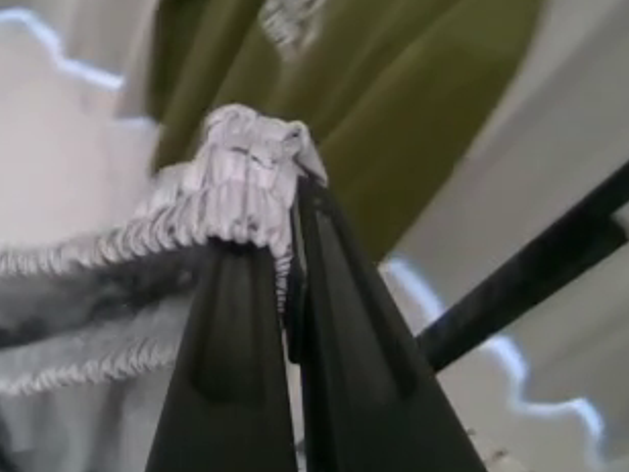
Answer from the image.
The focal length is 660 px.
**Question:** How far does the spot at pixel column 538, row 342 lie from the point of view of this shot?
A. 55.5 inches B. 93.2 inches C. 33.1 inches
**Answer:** A

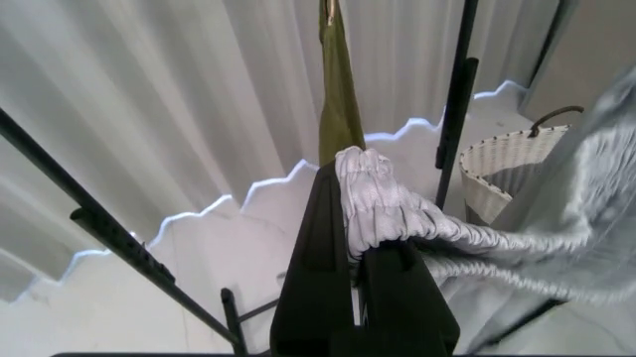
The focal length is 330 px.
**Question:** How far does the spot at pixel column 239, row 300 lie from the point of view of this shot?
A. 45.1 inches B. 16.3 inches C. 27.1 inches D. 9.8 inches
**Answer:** A

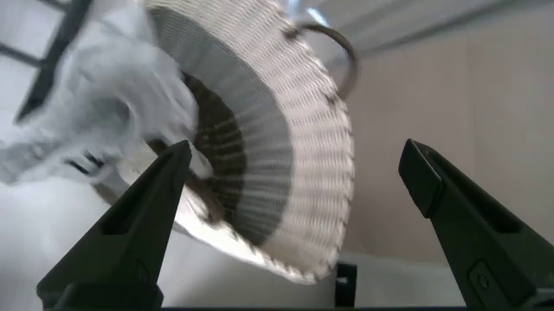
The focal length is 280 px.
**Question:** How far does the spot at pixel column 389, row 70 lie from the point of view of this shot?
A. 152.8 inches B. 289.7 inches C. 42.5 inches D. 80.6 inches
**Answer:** C

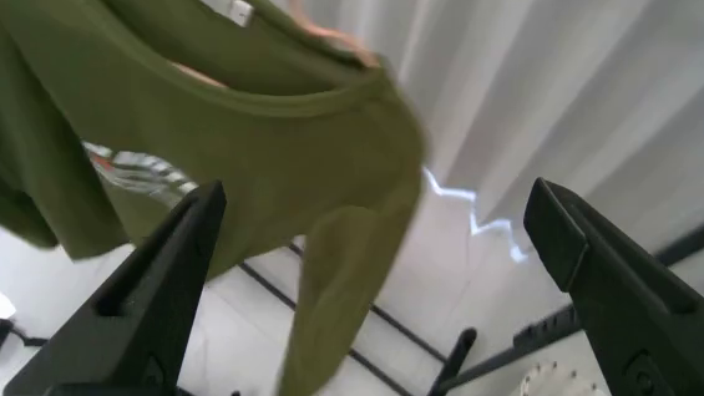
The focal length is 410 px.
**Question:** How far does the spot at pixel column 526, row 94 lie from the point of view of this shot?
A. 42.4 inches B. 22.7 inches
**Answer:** A

